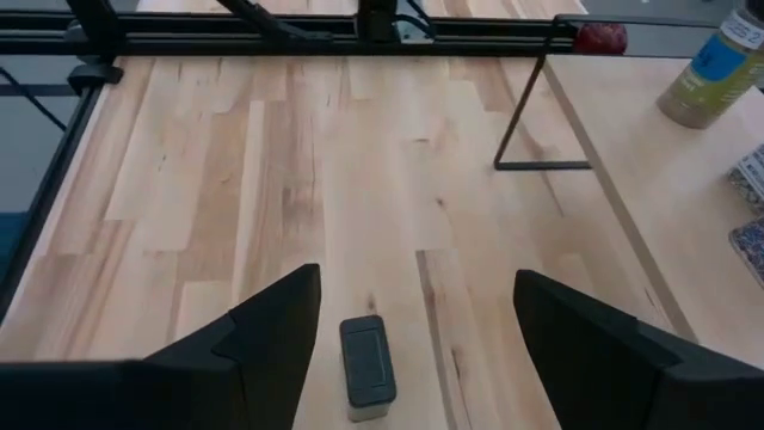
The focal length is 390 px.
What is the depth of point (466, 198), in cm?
44.3
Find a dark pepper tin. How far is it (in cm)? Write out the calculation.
Pixel: (367, 363)
Edge pixels: (343, 370), (392, 365)
Size in pixels = √((392 - 343)² + (370 - 365)²) = 49 px
Physical size ≈ 3.2 cm
Depth = focal length · physical size / size in pixels = 390 · 3.2 / 49 = 25.5 cm
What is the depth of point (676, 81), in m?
0.317
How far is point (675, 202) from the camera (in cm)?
27.0
